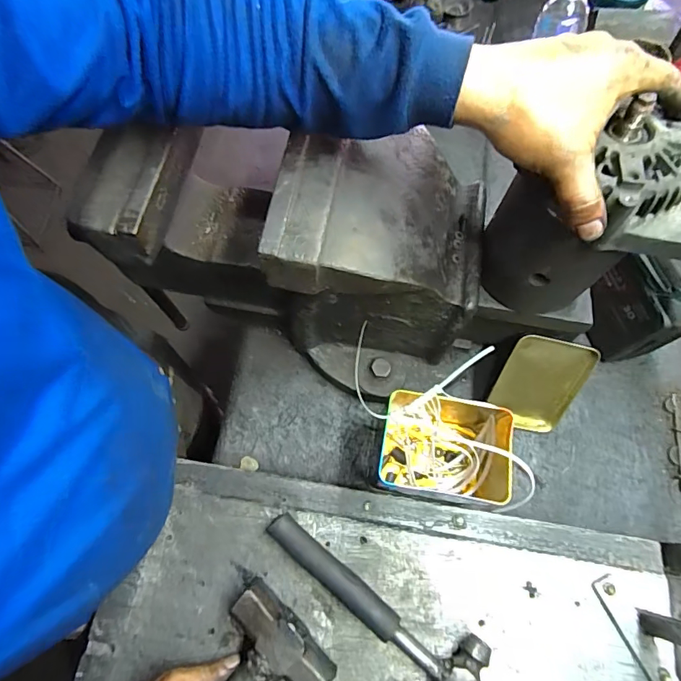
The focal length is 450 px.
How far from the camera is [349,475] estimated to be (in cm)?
53.9

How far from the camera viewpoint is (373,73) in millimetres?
284

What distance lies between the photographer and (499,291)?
44.0cm

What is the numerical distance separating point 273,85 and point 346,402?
1.206 ft

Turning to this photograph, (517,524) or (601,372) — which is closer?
(517,524)

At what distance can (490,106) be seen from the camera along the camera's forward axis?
0.284m

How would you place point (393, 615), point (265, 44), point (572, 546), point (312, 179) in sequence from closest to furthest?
point (265, 44) < point (312, 179) < point (393, 615) < point (572, 546)

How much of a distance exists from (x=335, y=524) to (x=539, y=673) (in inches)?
9.56

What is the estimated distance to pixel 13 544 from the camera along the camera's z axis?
0.838ft

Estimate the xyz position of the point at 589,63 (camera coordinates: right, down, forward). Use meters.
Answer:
(0.153, -0.170, 0.277)

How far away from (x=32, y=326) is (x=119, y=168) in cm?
17.3

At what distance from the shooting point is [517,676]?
44.1cm

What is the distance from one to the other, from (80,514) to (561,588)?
0.462 meters

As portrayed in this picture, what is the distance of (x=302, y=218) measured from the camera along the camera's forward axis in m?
0.348

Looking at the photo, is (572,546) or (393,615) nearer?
(393,615)

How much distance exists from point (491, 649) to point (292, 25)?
558 millimetres

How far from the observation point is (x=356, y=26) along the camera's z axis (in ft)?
0.919

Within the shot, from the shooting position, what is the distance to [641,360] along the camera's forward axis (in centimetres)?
59.7

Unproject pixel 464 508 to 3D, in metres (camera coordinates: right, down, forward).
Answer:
(0.138, 0.188, 0.503)

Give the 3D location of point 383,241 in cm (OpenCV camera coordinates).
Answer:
(3.5, -8.1, 36.6)

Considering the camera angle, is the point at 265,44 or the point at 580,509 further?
the point at 580,509

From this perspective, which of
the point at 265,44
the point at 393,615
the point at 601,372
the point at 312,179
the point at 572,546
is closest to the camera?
the point at 265,44

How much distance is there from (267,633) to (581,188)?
44.6 centimetres
